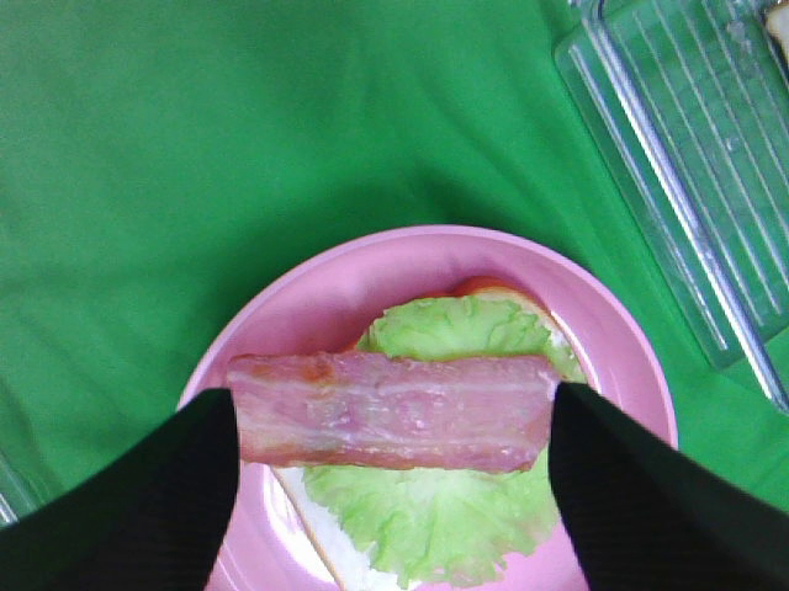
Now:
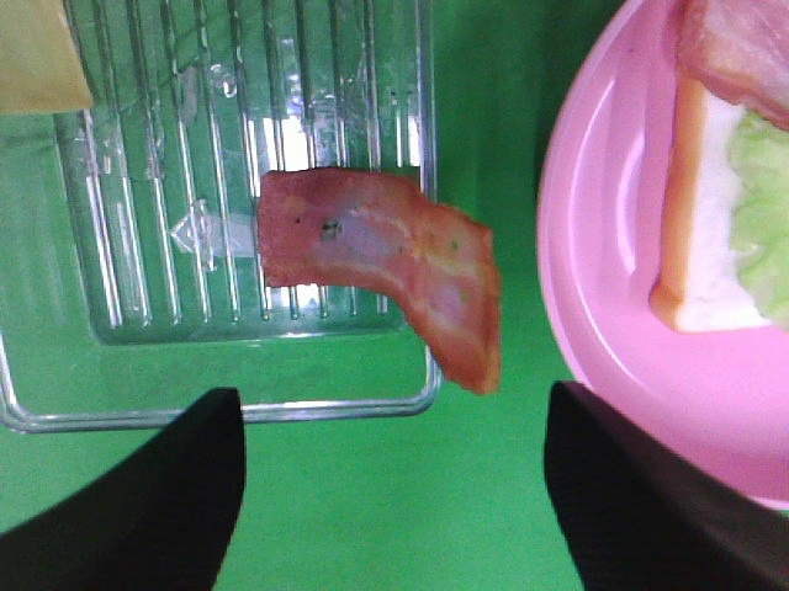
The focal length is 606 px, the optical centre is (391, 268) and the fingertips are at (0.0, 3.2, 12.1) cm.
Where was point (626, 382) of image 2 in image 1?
out of view
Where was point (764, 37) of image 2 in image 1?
[282, 417]
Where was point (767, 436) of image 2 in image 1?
out of view
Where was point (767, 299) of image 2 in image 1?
[405, 572]
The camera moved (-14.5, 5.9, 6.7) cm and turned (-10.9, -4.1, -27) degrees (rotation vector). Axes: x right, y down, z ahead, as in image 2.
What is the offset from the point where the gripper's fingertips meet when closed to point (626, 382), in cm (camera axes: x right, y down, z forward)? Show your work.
In image 1: out of view, so can't triangulate
Depth ~ 22.1 cm
Right of the camera = (x - centre x) * depth / focal length = (626 - 391) * 22.1 / 606 = 8.6 cm
Down from the camera = (y - centre y) * depth / focal length = (382 - 268) * 22.1 / 606 = 4.2 cm
Offset = (right, down, depth) - fingertips = (8.6, 4.2, 22.1) - (0.0, 3.2, 12.1) = (8.6, 1.0, 10.0) cm
Between the fingers? no
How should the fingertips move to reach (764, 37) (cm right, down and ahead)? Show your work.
In image 1: (282, 417)
Lens distortion: small
Corrected for the turn = (282, 417) rotated by (10.9, 4.1, 27) degrees = (299, 249)
Parallax in x = 299 - 764 = -465 px
Pixels from centre = 299 - 391 = -92 px
Depth = (focal length * move right - pixels from centre * move ahead) / parallax = (606 * (-14.5) - (-92) * 6.7) / (-465) = (-8787 - (-616.4)) / (-465) = -8170.6 / (-465) = 17.6 cm
Right of the camera ~ 10.7 cm
Down from the camera ~ -6.6 cm
Offset = (right, down, depth) - fingertips = (10.7, -6.6, 17.6) - (0.0, 3.2, 12.1) = (10.7, -9.8, 5.5) cm
Between the fingers? no
